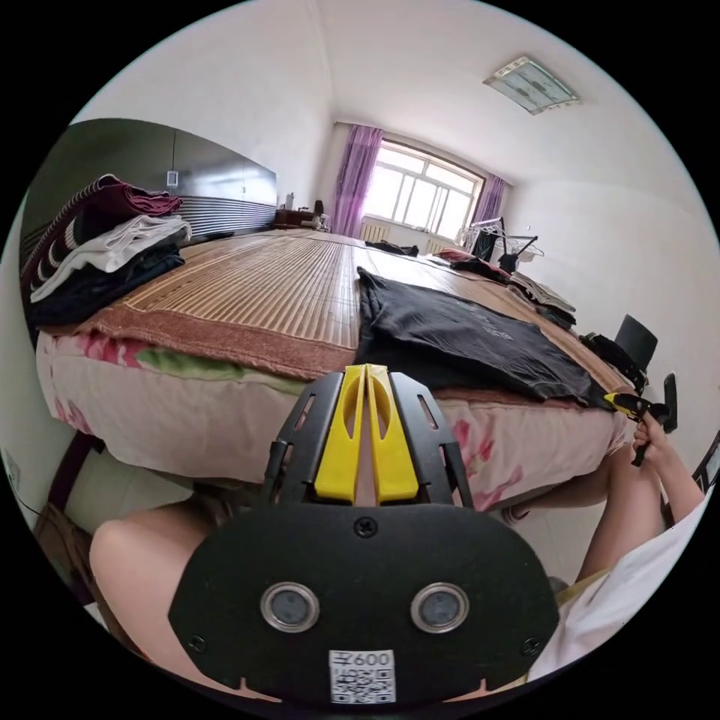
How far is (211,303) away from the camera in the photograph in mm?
282

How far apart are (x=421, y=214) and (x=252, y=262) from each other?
475.9 cm

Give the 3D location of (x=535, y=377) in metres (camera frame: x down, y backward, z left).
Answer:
(0.019, -0.335, -0.330)

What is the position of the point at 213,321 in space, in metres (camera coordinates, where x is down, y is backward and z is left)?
(-0.065, -0.246, 0.212)

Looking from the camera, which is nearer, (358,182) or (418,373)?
(418,373)

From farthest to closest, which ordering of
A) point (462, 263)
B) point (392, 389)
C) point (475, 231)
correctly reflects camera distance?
point (475, 231), point (462, 263), point (392, 389)

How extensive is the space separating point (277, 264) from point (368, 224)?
4332 mm

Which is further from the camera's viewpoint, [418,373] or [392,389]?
[418,373]

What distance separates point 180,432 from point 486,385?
40.7cm

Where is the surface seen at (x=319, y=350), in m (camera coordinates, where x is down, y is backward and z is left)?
(-0.022, -0.259, 0.058)

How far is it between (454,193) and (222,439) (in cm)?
561.4

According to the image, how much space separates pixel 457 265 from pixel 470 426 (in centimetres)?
179.2

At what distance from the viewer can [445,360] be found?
0.906 feet

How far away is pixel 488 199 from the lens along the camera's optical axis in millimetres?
3377

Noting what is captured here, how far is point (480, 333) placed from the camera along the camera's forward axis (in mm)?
452

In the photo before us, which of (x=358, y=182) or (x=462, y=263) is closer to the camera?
(x=462, y=263)

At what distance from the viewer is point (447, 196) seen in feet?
11.729

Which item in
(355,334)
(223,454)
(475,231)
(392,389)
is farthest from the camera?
(475,231)

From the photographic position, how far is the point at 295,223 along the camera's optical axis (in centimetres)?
217.0

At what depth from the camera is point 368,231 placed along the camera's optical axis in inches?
156.73

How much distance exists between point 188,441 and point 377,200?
4974mm

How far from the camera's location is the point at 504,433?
258 mm

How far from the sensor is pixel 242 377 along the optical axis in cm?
20.0
